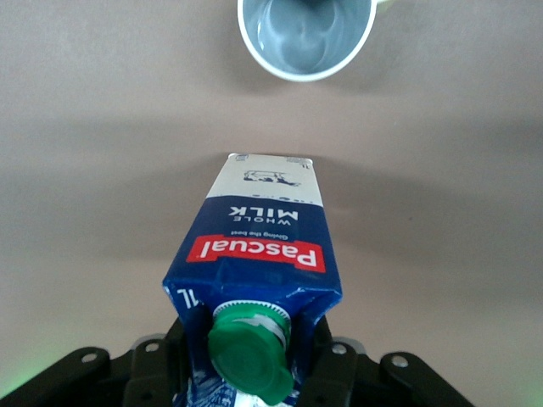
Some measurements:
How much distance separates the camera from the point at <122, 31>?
From where the picture was taken, the point at <122, 31> is about 29.5 centimeters away.
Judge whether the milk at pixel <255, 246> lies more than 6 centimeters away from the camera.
yes
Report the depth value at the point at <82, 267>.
The point at <82, 267> has a depth from the camera of 39.1 centimeters.
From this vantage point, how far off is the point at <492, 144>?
Measured from the camera, the point at <492, 144> is 31.1 centimeters away.
